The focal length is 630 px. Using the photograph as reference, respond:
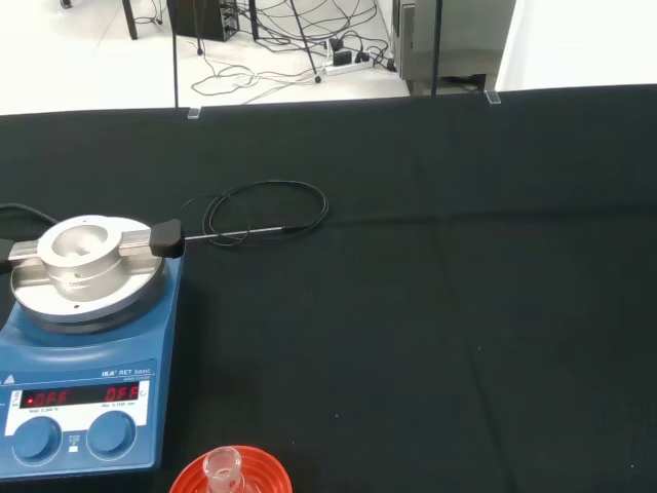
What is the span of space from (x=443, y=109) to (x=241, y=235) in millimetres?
431

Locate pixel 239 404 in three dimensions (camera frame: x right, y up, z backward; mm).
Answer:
(-86, -148, -592)

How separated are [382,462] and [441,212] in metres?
0.369

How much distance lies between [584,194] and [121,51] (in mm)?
2492

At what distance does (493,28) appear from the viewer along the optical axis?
216.2cm

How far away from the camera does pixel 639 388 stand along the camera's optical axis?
0.599m

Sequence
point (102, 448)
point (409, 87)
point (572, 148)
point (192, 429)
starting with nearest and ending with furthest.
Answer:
point (102, 448)
point (192, 429)
point (572, 148)
point (409, 87)

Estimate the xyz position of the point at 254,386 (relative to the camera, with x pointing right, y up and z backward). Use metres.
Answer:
(-0.075, -0.135, -0.606)

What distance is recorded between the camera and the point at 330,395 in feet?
1.956

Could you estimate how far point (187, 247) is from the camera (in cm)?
76.6

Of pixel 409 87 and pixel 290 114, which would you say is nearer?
pixel 290 114

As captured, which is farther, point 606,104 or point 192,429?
point 606,104

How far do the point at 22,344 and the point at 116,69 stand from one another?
236.0 cm

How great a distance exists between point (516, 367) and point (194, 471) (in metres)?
0.322

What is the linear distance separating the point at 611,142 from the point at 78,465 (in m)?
0.818

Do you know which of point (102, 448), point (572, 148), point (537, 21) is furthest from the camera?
point (537, 21)

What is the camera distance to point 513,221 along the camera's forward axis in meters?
0.795

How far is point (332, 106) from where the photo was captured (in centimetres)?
103.1

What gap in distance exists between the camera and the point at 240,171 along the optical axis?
89.1 centimetres

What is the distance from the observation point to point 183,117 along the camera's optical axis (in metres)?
1.008

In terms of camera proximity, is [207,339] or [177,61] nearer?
[207,339]

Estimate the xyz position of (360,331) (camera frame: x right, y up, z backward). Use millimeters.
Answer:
(31, -88, -659)

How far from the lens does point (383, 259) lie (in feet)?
2.440
